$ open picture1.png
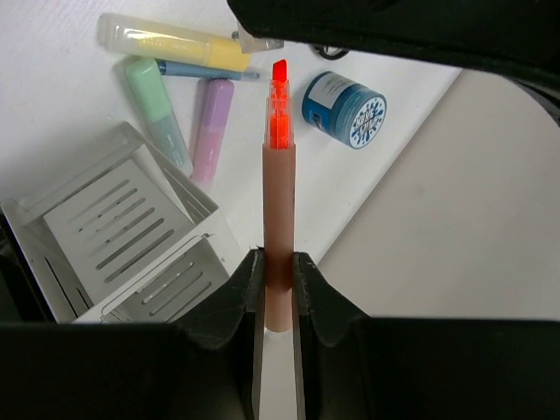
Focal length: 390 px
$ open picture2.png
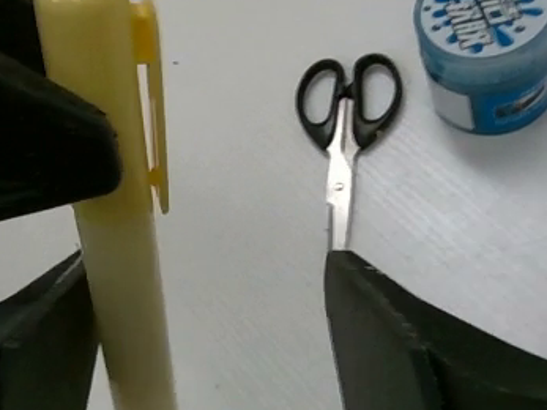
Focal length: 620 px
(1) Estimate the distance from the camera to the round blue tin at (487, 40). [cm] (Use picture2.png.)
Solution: The round blue tin at (487, 40) sits about 28.8 cm away.
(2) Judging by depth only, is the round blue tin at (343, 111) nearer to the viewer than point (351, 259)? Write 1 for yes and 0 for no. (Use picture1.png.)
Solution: 1
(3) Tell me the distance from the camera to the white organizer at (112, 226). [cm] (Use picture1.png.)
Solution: Roughly 25.3 cm from the viewpoint.
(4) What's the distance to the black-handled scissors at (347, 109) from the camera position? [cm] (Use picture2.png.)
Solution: The depth is 37.6 cm.
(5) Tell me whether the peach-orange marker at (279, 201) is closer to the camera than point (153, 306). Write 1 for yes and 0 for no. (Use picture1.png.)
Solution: 1
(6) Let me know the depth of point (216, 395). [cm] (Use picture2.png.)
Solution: Depth: 33.7 cm.
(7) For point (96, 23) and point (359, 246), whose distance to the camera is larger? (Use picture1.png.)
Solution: Point (359, 246) is the farther one.
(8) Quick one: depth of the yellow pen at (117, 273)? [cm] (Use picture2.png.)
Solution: The depth is 11.1 cm.
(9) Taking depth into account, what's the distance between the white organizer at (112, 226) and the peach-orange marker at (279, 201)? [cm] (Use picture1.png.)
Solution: Approximately 16.5 cm.
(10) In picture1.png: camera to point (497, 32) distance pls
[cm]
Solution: Around 8.6 cm.
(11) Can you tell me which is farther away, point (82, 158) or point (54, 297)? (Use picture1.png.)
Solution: Point (82, 158) is further away.
